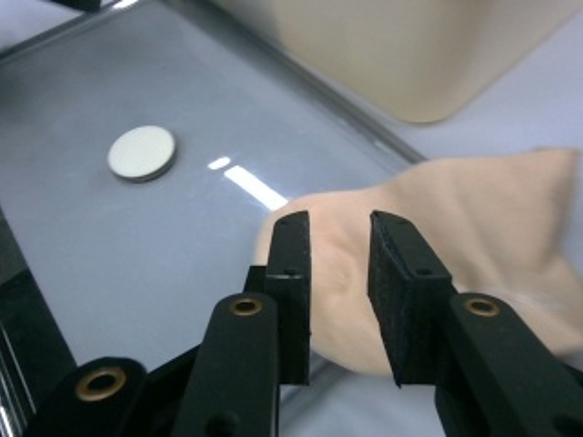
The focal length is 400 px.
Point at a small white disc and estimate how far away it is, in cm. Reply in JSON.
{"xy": [143, 150], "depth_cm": 20.7}
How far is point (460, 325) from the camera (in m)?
0.06
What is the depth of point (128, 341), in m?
0.16
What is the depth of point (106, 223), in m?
0.19
